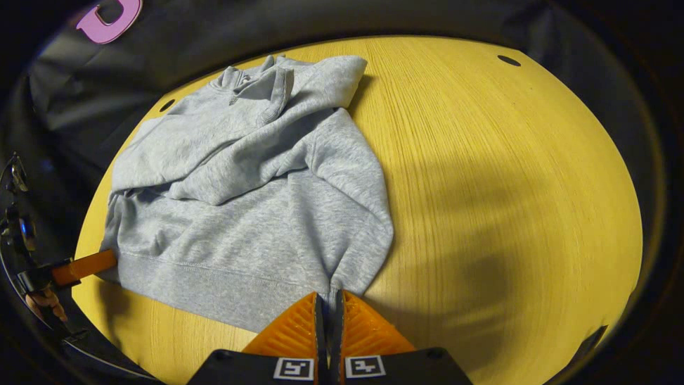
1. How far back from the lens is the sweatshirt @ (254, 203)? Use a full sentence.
In camera coordinates, the sweatshirt @ (254, 203) has a depth of 7 in.
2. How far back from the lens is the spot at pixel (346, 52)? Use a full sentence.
In camera coordinates, the spot at pixel (346, 52) has a depth of 14 in.
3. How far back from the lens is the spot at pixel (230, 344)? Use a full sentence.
In camera coordinates, the spot at pixel (230, 344) has a depth of 5 in.
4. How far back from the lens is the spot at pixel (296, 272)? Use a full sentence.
In camera coordinates, the spot at pixel (296, 272) has a depth of 6 in.
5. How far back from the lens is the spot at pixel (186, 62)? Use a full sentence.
In camera coordinates, the spot at pixel (186, 62) has a depth of 15 in.
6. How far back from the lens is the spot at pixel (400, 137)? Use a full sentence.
In camera coordinates, the spot at pixel (400, 137) has a depth of 9 in.
